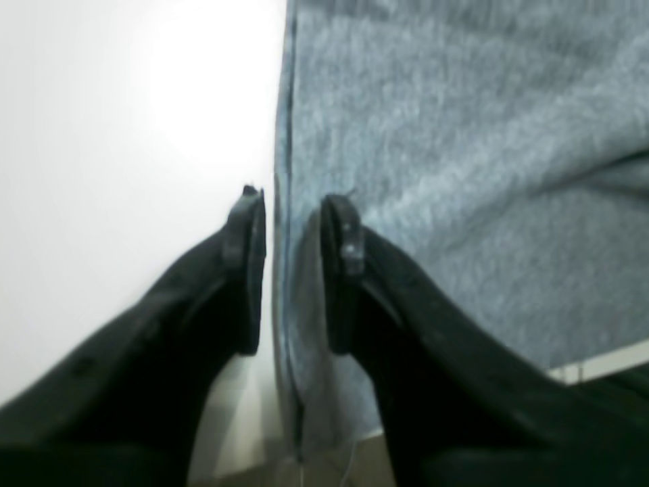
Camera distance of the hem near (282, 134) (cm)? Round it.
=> 11 cm
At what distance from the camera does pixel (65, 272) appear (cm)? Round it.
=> 11 cm
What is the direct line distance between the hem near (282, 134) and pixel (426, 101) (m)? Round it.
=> 0.05 m
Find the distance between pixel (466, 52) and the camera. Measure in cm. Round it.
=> 12 cm
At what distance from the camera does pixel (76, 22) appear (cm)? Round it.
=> 10 cm
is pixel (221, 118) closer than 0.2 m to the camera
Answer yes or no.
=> yes
